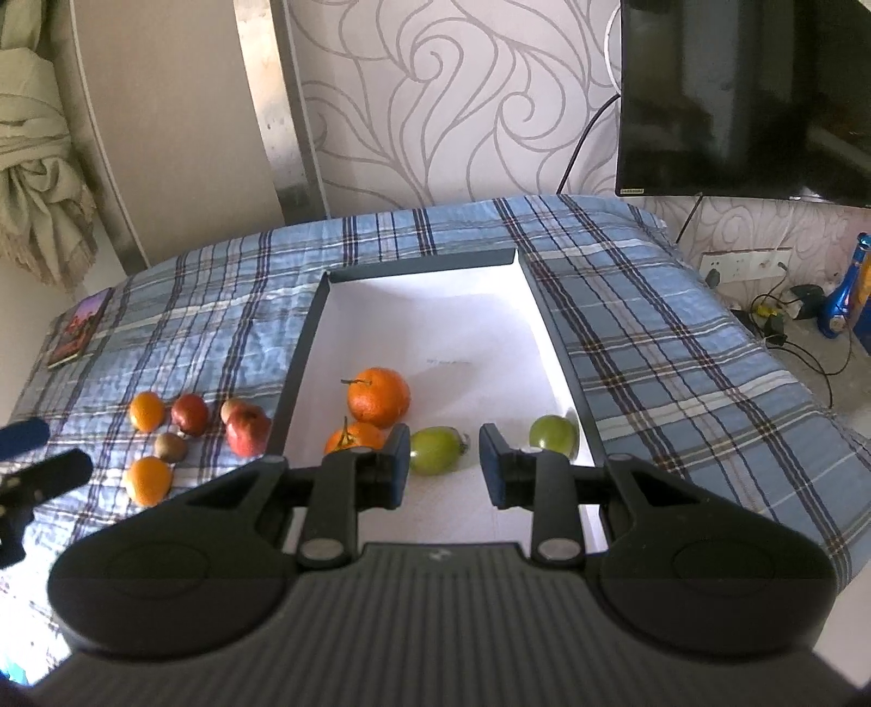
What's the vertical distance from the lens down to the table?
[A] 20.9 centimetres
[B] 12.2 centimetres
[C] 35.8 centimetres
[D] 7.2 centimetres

A

